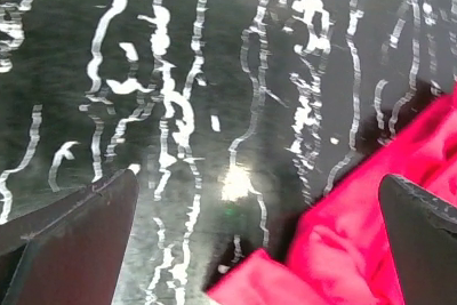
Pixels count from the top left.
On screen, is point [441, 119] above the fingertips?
Yes.

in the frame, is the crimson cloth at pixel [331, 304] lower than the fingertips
Yes.

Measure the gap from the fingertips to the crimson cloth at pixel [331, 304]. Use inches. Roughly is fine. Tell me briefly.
The crimson cloth at pixel [331, 304] lies roughly 7 in from the fingertips.

